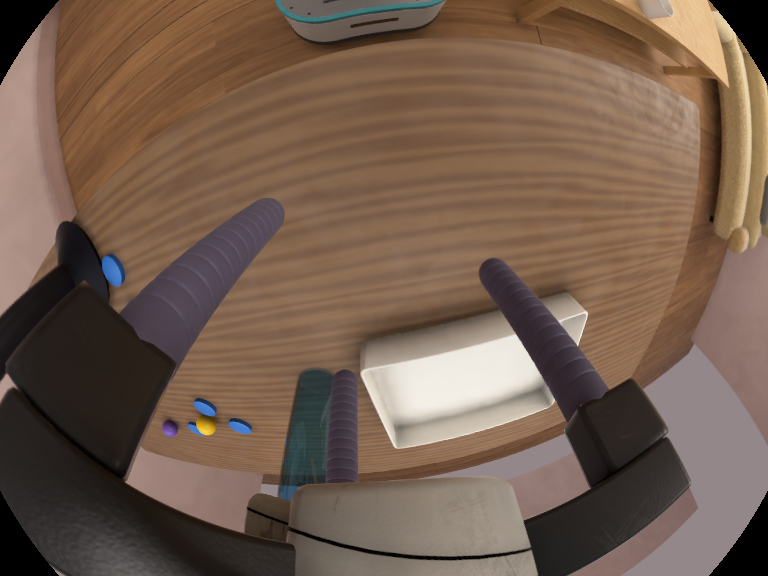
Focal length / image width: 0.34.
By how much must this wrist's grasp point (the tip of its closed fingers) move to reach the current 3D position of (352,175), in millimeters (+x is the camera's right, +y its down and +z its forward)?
(-18, -92, 53)

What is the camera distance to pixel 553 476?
2934mm

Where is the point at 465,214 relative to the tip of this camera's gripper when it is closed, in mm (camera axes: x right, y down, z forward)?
(79, -67, 75)

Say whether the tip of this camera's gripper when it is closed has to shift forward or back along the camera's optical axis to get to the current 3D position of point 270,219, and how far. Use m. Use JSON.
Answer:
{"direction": "back", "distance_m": 0.049}

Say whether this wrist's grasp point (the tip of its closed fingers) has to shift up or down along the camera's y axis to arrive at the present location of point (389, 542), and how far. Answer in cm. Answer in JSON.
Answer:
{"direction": "down", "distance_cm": 3.2}

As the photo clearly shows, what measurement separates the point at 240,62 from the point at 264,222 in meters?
1.058

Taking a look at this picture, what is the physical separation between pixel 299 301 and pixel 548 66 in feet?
1.090

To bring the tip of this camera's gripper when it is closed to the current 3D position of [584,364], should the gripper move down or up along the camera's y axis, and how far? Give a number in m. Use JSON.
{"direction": "down", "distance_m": 0.021}

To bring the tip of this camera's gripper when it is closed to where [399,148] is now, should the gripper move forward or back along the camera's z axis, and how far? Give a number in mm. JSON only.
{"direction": "forward", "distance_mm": 43}

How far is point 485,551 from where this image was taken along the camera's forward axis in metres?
0.023

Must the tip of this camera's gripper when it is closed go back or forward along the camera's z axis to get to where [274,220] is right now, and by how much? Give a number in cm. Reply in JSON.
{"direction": "back", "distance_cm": 4.6}

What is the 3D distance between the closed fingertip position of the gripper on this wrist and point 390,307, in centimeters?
12.2

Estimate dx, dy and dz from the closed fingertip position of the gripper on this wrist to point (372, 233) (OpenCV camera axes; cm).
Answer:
(-0.3, -5.0, 7.9)

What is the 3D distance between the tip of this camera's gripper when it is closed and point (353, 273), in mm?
101

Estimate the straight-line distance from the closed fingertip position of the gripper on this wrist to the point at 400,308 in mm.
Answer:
125

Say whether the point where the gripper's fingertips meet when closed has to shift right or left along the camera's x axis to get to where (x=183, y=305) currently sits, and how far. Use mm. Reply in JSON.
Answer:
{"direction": "left", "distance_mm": 32}

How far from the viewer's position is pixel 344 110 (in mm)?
166

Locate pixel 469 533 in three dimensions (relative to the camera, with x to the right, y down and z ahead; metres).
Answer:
(0.013, 0.037, 0.026)

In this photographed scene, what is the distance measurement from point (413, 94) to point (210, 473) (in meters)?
2.554

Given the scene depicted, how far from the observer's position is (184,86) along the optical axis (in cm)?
59.1
